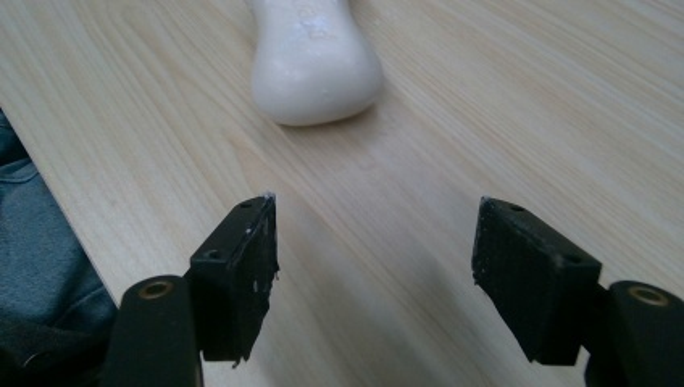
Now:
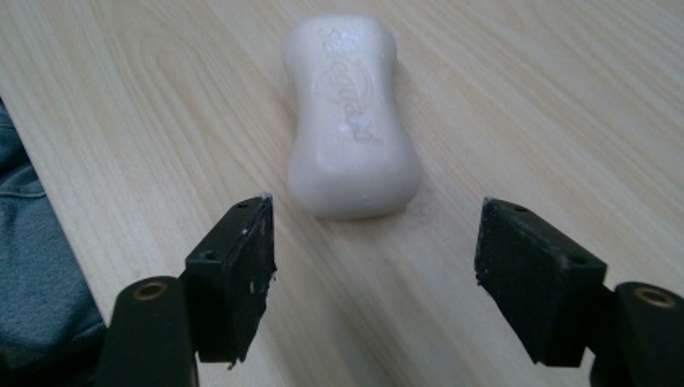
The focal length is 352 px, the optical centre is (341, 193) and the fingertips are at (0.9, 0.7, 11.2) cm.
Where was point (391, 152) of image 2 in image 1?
[347, 45]
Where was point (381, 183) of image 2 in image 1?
[339, 75]
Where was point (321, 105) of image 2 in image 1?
[276, 13]
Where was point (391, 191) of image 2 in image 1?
[350, 82]
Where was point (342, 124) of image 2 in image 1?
[297, 26]
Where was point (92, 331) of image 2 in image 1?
[88, 299]
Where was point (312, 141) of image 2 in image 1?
[268, 45]
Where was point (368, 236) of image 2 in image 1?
[339, 145]
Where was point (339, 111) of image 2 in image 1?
[293, 15]
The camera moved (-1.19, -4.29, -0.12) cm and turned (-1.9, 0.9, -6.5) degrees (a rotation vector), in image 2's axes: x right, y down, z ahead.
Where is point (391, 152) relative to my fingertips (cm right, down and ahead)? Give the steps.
Same point in image 1: (347, 45)
Lens distortion: small
With the camera's turn undone = (347, 45) rotated by (1.9, -0.9, 6.5) degrees = (359, 33)
Disparity in y = 33 - 152 = -119 px
Pixels from centre = 33 - 193 = -160 px
Depth = (focal length * move down - pixels from centre * move ahead) / disparity = (352 * (-4.29) - (-160) * (-0.12)) / (-119) = (-1510.08 - 19.2) / (-119) = -1529.28 / (-119) = 12.9 cm
Right of the camera = (x - centre x) * depth / focal length = (391 - 341) * 12.9 / 352 = 1.8 cm
Down from the camera = (y - centre y) * depth / focal length = (152 - 193) * 12.9 / 352 = -1.5 cm
Offset = (right, down, depth) - fingertips = (1.8, -1.5, 12.9) - (0.9, 0.7, 11.2) = (0.9, -2.2, 1.7) cm
If I closed now, would that point be between the fingertips? no
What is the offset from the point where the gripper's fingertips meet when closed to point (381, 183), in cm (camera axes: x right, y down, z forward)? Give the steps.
Same point in image 1: (339, 75)
Lens distortion: small
With the camera's turn undone = (339, 75) rotated by (1.9, -0.9, 6.5) degrees = (348, 62)
Disparity in y = 62 - 183 = -121 px
Pixels from centre = 62 - 193 = -131 px
Depth = (focal length * move down - pixels from centre * move ahead) / disparity = (352 * (-4.29) - (-131) * (-0.12)) / (-121) = (-1510.08 - 15.72) / (-121) = -1525.8 / (-121) = 12.6 cm
Right of the camera = (x - centre x) * depth / focal length = (381 - 341) * 12.6 / 352 = 1.4 cm
Down from the camera = (y - centre y) * depth / focal length = (183 - 193) * 12.6 / 352 = -0.4 cm
Offset = (right, down, depth) - fingertips = (1.4, -0.4, 12.6) - (0.9, 0.7, 11.2) = (0.5, -1.1, 1.4) cm
If I closed now, would that point be between the fingertips? no
